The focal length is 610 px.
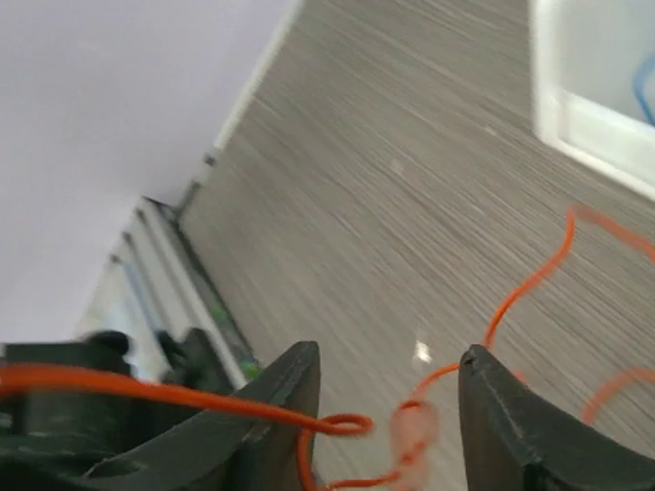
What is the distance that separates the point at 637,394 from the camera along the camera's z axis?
0.232 m

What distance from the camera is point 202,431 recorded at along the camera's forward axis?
92 mm

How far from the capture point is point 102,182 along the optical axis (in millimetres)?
641

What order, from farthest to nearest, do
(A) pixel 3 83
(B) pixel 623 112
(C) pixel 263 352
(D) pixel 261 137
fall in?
(A) pixel 3 83
(D) pixel 261 137
(C) pixel 263 352
(B) pixel 623 112

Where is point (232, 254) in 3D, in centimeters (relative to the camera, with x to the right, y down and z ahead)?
(-7.5, 0.8, 50.4)

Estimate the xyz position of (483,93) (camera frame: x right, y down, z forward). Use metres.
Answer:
(0.090, -0.086, 0.345)

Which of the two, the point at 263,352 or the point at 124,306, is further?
the point at 124,306

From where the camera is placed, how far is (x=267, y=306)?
1.464 feet

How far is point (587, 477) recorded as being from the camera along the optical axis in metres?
0.065

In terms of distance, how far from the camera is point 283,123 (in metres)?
0.502

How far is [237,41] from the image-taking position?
626 millimetres

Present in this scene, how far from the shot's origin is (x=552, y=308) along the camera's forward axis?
27.3 centimetres

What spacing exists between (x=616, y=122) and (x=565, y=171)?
2.51 inches

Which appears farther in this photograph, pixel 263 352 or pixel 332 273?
pixel 263 352

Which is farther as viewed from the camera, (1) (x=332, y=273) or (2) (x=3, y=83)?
(2) (x=3, y=83)

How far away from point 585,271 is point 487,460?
198 mm

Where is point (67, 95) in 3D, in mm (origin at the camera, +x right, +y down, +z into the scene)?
(-231, -134, 586)

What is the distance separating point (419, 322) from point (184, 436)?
0.253m

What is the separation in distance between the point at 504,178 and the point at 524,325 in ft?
0.267

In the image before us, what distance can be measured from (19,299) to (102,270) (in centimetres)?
8.5

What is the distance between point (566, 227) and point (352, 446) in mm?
171

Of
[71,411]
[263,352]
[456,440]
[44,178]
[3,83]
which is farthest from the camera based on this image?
[44,178]

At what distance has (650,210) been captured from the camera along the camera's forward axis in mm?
251
